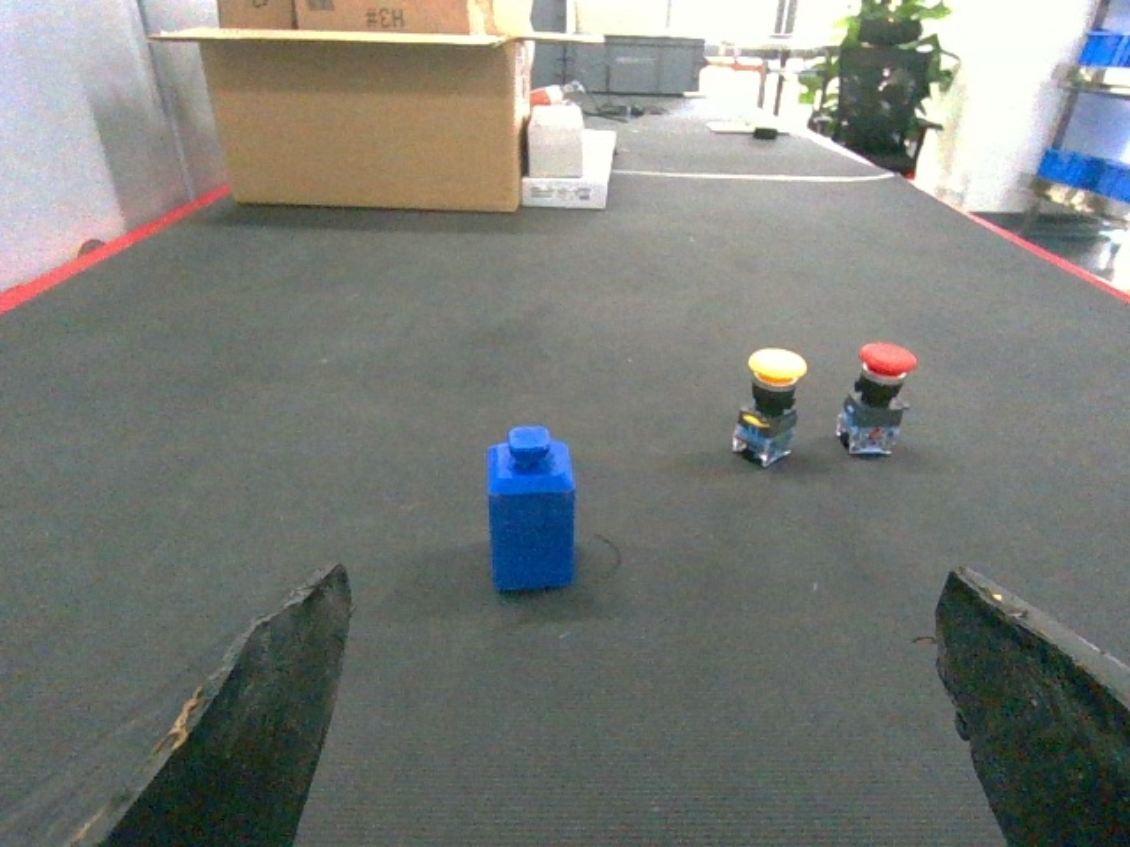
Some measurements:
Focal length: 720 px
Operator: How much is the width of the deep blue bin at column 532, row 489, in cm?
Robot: 4.4 centimeters
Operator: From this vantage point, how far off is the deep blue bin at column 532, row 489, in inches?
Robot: About 14.5 inches.
